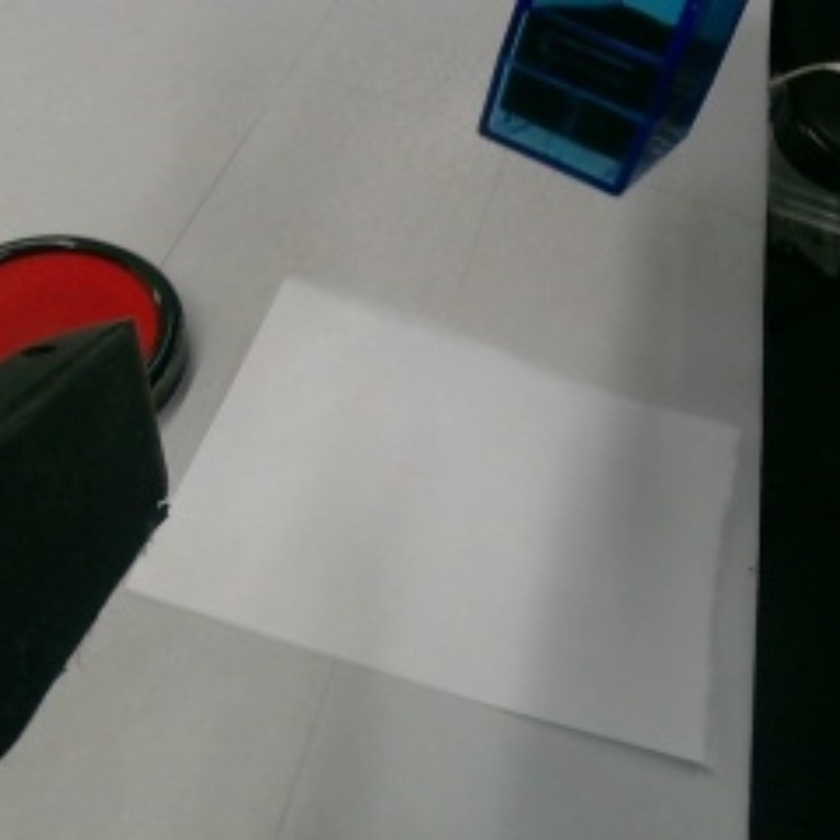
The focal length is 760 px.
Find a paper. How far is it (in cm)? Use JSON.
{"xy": [449, 516], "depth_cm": 21.2}
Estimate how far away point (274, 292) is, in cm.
24.1
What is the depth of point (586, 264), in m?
0.27
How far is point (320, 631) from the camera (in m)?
0.19
